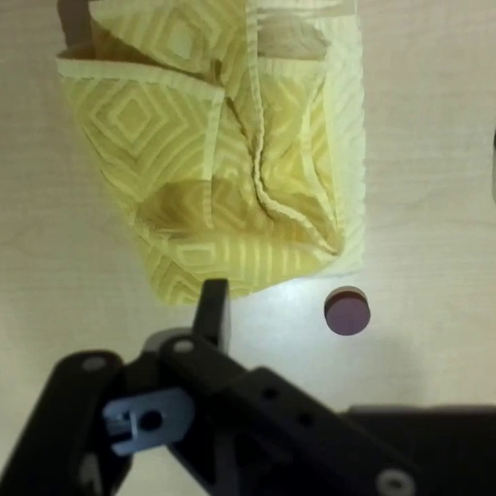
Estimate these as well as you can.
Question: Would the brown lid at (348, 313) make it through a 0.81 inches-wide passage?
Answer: nope

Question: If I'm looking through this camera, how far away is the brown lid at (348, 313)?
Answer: roughly 0.44 metres

